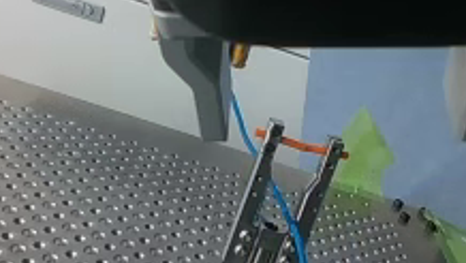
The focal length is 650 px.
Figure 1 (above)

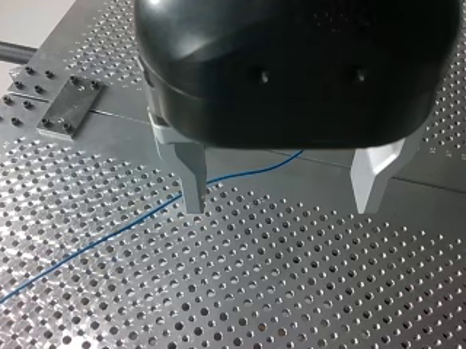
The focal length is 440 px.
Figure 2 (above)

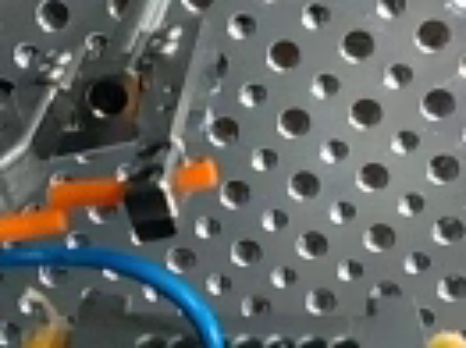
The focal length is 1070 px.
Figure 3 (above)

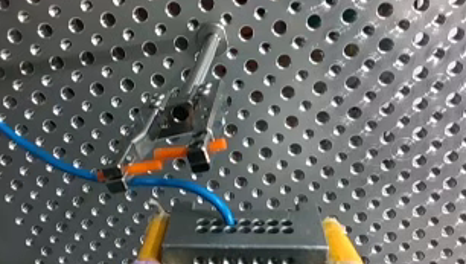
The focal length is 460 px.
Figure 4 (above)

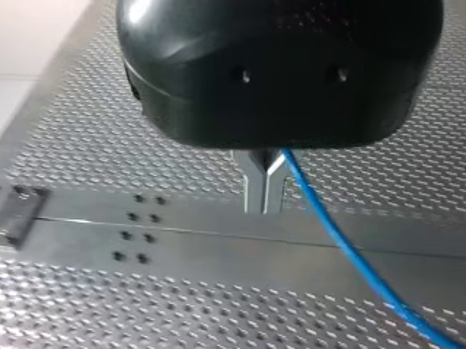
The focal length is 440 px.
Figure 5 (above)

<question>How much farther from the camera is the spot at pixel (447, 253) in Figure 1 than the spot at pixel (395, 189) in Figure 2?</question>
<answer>84mm</answer>
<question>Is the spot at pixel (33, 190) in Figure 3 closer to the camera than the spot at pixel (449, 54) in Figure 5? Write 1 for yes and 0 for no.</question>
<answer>1</answer>
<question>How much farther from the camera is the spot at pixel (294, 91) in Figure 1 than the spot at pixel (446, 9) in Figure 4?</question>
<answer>842mm</answer>
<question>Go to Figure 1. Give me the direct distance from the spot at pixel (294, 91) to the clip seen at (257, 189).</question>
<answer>roughly 862mm</answer>
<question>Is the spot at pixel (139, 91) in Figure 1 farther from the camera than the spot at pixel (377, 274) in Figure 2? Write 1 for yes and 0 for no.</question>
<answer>1</answer>
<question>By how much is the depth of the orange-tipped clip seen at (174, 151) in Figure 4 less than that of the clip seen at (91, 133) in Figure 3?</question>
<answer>39mm</answer>
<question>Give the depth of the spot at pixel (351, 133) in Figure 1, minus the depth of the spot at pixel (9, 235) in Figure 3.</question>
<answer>565mm</answer>
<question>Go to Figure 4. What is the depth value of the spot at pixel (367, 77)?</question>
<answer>roughly 283mm</answer>
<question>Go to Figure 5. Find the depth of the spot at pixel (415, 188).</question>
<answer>roughly 575mm</answer>
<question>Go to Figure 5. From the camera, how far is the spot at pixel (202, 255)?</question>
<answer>roughly 523mm</answer>
